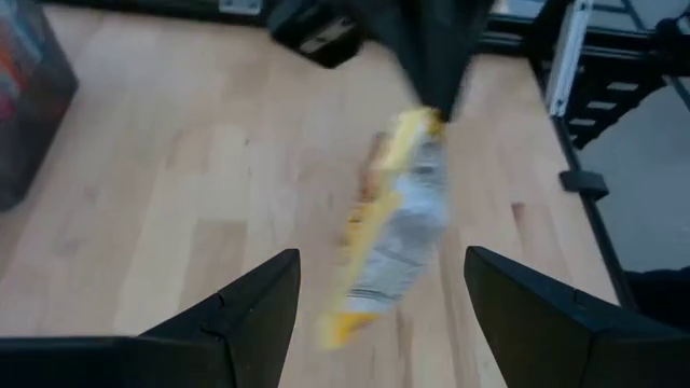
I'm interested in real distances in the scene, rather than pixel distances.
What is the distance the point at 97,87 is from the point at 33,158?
0.355ft

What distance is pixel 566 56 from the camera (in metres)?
0.450

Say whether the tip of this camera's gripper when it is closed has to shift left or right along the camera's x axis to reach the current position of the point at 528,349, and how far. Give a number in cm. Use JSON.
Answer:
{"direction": "right", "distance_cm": 2.9}

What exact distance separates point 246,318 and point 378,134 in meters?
0.360

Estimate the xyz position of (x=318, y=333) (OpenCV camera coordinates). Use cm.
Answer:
(-2.5, 11.5, 29.5)

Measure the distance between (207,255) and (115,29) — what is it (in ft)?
1.085

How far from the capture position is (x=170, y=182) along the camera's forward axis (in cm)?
34.3

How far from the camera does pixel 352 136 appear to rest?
1.317ft

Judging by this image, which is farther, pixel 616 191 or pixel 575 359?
pixel 616 191

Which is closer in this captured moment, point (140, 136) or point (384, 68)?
point (140, 136)

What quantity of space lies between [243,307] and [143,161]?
34.2cm

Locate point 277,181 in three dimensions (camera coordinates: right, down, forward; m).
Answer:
(-0.072, -0.017, 0.360)

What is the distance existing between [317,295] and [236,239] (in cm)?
9.1

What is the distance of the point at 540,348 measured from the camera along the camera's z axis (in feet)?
0.233

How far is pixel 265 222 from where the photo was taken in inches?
13.25

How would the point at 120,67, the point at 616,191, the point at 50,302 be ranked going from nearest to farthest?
the point at 50,302, the point at 120,67, the point at 616,191

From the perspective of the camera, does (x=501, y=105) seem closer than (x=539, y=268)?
No

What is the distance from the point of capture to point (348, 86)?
1.441 ft

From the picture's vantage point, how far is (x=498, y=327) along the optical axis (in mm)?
87

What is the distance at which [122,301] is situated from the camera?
0.285 m

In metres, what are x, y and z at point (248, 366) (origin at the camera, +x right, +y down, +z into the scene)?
(-0.019, 0.033, 0.068)

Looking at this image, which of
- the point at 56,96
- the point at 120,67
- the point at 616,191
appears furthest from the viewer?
the point at 616,191

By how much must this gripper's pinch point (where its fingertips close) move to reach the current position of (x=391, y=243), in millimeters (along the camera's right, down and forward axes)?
(8, -1, 34)

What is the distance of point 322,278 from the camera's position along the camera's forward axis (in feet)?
1.042

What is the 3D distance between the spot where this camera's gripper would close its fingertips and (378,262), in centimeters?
3.4

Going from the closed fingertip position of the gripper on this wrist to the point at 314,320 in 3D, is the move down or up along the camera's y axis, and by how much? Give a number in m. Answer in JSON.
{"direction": "down", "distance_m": 0.086}

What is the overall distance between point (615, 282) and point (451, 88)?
1.105ft
